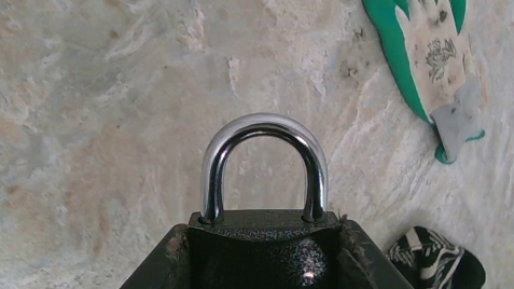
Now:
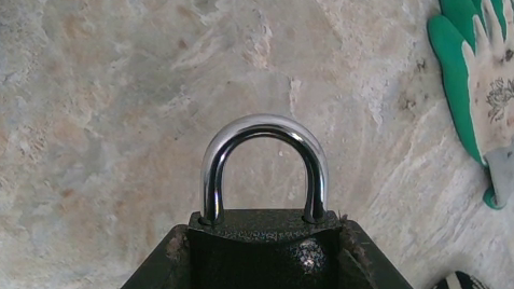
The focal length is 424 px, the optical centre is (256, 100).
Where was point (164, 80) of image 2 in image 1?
[99, 71]
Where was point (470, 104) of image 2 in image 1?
[410, 66]
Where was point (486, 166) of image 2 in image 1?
[433, 124]
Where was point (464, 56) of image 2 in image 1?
[399, 21]
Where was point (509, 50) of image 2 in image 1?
[442, 11]
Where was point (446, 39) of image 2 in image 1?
[380, 6]
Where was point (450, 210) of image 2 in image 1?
[404, 170]
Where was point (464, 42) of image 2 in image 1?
[397, 7]
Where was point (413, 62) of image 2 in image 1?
[350, 31]
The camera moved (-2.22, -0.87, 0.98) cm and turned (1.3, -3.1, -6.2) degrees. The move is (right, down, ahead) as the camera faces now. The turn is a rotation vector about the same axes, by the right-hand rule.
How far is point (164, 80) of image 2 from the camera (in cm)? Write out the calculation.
Same point in image 1: (99, 71)
Lens distortion: small
Corrected for the turn = (99, 71) rotated by (-1.3, 3.1, 6.2) degrees = (128, 66)
Shift in x = 128 - 164 = -36 px
Pixels from centre = 128 - 256 = -128 px
Depth = (focal length * move right - pixels from centre * move ahead) / shift = (424 * (-2.22) - (-128) * 0.98) / (-36) = (-941.28 - (-125.44)) / (-36) = -815.84 / (-36) = 22.7 cm
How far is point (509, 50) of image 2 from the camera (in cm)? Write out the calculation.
Same point in image 1: (442, 11)
Lens distortion: small
Corrected for the turn = (442, 11) rotated by (-1.3, 3.1, 6.2) degrees = (477, 41)
Shift in x = 477 - 509 = -32 px
Pixels from centre = 477 - 256 = 221 px
Depth = (focal length * move right - pixels from centre * move ahead) / shift = (424 * (-2.22) - 221 * 0.98) / (-32) = (-941.28 - 216.58) / (-32) = -1157.86 / (-32) = 36.2 cm
